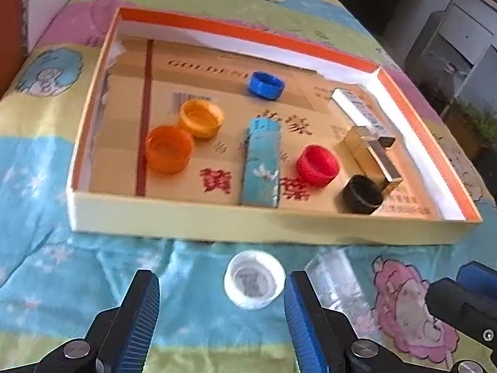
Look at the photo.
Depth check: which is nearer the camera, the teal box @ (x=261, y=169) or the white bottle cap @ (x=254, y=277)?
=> the white bottle cap
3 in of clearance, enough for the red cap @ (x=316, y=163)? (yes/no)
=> yes
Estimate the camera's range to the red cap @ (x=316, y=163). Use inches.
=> 10.4 in
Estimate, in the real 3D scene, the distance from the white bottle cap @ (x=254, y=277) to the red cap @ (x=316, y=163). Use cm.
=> 11.5 cm
